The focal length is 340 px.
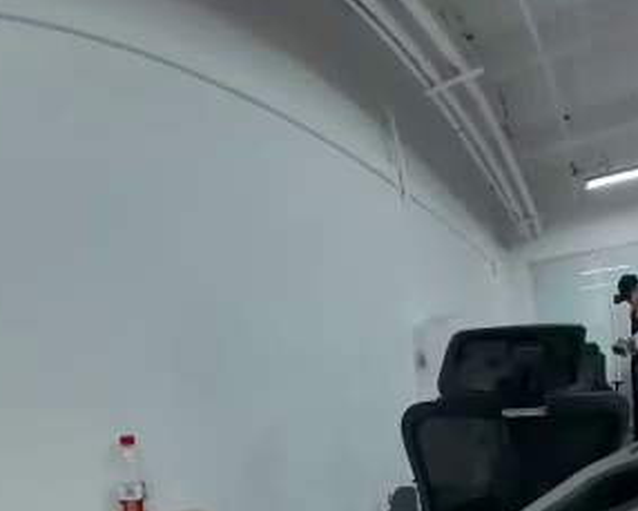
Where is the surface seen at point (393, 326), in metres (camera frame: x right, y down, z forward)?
(0.378, 0.340, 1.667)

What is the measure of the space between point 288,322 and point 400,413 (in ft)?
2.82

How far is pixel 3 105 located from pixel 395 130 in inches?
90.56

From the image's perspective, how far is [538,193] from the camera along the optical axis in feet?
15.37

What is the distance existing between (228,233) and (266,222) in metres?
0.18

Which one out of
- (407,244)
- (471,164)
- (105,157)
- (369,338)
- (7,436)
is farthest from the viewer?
(471,164)

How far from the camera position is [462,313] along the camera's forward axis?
8.709ft

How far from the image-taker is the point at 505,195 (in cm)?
382.7

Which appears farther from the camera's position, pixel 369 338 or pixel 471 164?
pixel 471 164

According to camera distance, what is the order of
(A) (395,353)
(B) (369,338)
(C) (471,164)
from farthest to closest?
(C) (471,164), (A) (395,353), (B) (369,338)

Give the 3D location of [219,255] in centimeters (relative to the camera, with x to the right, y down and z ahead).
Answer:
(-28.3, -0.8, 96.2)

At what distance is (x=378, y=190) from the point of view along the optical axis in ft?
6.38

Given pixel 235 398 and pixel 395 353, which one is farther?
pixel 395 353

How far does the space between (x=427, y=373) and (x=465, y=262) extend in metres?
1.57

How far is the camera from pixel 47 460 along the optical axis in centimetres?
43.7

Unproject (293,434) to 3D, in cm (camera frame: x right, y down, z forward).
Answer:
(-6.7, 56.4, 96.8)

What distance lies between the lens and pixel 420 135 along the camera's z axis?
2.97 meters

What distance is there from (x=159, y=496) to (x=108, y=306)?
477 mm

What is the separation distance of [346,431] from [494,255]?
3768mm

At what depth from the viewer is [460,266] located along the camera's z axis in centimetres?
286.9

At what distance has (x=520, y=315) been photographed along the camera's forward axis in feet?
15.75

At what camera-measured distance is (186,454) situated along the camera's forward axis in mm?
677

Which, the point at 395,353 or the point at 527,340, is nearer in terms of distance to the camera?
the point at 527,340
